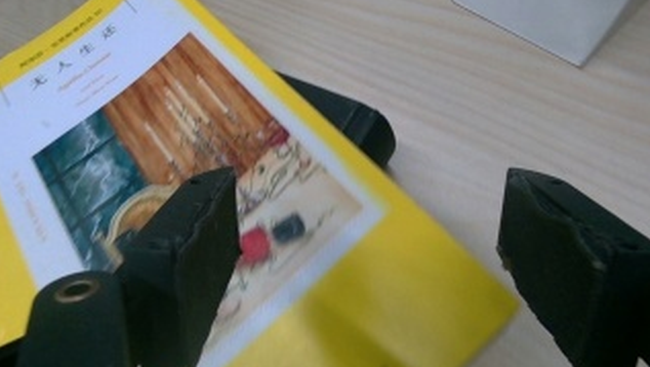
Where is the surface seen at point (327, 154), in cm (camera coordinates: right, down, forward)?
(0.1, -0.9, 14.5)

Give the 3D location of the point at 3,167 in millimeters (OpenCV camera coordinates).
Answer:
(-124, -6, 172)

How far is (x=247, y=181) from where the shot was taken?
0.15 m

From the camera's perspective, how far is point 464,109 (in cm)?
21.1

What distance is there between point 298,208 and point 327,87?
109mm

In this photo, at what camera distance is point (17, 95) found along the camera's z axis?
7.37 inches

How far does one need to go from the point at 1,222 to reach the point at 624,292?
0.612 ft

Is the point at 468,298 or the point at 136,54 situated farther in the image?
the point at 136,54

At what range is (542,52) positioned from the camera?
219 mm

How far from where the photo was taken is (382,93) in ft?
0.73

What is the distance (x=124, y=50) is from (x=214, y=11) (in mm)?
105

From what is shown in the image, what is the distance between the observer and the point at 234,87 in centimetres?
16.5

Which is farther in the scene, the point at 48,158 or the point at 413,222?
the point at 48,158

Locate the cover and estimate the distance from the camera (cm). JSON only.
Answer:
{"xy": [154, 128], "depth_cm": 16.5}

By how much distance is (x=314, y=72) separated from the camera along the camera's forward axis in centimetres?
23.7

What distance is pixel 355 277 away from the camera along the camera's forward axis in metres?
0.13

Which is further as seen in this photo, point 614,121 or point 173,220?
point 614,121

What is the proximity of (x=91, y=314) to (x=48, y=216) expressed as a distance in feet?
0.40
